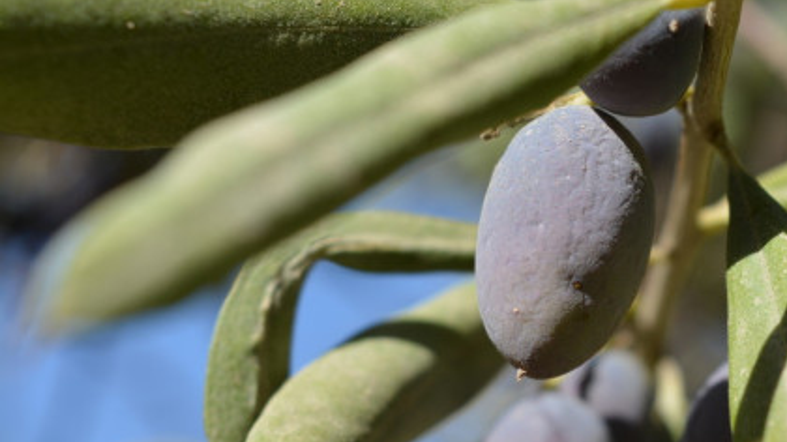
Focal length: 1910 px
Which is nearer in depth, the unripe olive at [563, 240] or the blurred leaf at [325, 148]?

The blurred leaf

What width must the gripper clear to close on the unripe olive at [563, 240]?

Around 1.4 cm

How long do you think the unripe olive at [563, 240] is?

Around 2.2 cm

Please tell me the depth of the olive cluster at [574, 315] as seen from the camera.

Around 15.1 cm

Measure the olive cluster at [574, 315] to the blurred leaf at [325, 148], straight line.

Around 3.5 cm

